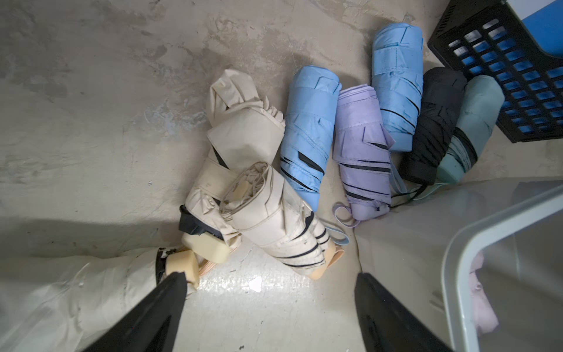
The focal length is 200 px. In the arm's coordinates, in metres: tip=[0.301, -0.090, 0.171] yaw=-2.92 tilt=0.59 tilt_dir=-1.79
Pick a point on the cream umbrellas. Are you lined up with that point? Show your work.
Cream umbrellas: at (268, 213)
Spot straight below the gripper: (248, 240)
Gap right in the picture ~ 0.013 m
Gap up in the picture ~ 0.023 m
Picture right, in the arm's axes = (cos(yaw), sin(yaw)) = (cos(-2.92), sin(-2.92)) = (-0.976, -0.220)
Picture up, in the arm's axes = (-sin(yaw), cos(yaw)) = (0.220, -0.976)
Move = gap right * picture right + gap up * picture up = 0.013 * (-0.976, -0.220) + 0.023 * (0.220, -0.976) = (-0.008, -0.025) m
Target = tip + move = (0.301, -0.090) + (-0.008, -0.025) = (0.293, -0.115) m
Distance to move = sqrt((-0.008)**2 + (-0.025)**2) = 0.026 m
Lined up (within 0.02 m)? 0.026 >= 0.02, so no
